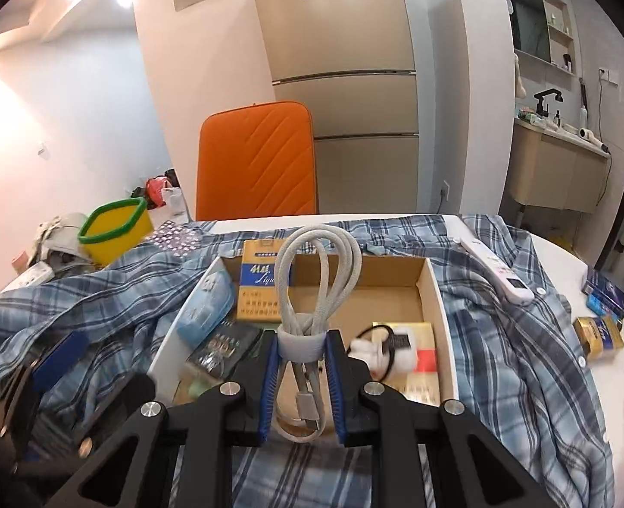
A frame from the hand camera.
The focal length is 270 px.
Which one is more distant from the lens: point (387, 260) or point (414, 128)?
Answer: Point (414, 128), it's more distant.
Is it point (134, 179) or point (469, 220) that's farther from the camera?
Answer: Point (134, 179) lies farther out.
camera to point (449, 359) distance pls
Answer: Depth: 16.4 cm.
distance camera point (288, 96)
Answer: Approximately 84.1 cm.
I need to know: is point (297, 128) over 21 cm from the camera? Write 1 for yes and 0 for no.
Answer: 1
